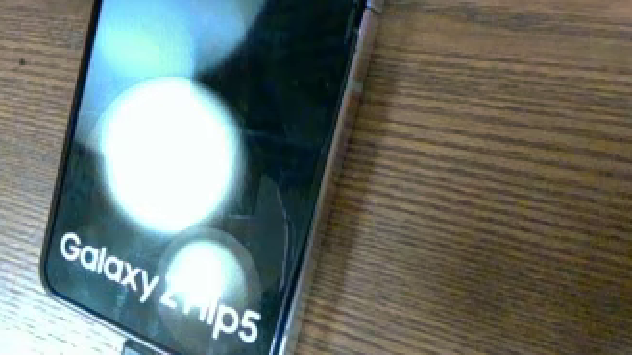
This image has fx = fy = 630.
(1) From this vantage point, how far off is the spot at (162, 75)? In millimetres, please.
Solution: approximately 141 mm
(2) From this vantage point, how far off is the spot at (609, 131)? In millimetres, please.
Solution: approximately 109 mm
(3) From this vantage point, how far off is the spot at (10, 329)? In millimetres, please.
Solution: approximately 171 mm
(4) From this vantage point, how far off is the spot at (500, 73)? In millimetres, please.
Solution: approximately 117 mm
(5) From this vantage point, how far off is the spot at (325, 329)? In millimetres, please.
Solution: approximately 130 mm
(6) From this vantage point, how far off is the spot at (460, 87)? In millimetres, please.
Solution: approximately 120 mm
